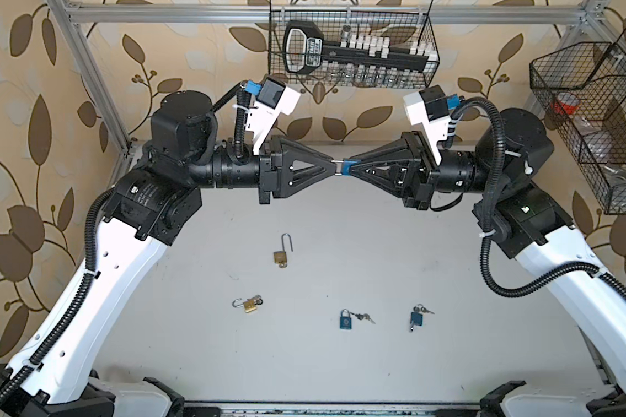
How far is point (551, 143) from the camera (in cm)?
45.6
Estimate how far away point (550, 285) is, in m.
0.476
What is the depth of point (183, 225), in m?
0.480
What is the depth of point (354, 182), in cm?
54.1
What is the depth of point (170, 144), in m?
0.439
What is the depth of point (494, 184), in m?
0.524
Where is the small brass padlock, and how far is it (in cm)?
(250, 306), 90.4 cm
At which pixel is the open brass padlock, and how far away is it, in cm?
(280, 258), 98.2 cm
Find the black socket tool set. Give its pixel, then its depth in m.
(363, 64), 0.874 m
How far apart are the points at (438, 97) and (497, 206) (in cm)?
15.4
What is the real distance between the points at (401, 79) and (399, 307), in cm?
50.8
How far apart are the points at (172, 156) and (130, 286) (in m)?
0.147
